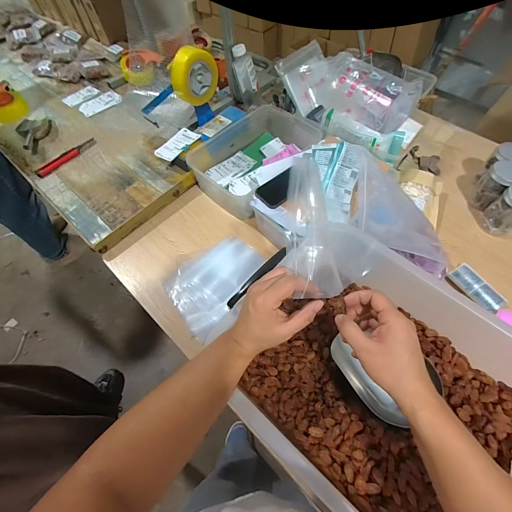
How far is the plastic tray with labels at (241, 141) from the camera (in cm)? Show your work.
Endpoints: (296, 114), (216, 203)
Actual size ~ 36.8 cm
Size in pixels = sqrt((296 - 216)**2 + (203 - 114)**2) = 120 px
Focal length ~ 280 px
Distance from the camera = focal length * actual size / size in pixels = 280 * 36.8 / 120 = 85.9 cm
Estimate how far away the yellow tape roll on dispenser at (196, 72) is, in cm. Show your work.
Endpoints: (193, 45), (193, 106)
Actual size ~ 16.0 cm
Size in pixels = 106 - 45 = 61 px
Distance from the camera = focal length * actual size / size in pixels = 280 * 16.0 / 61 = 73.4 cm
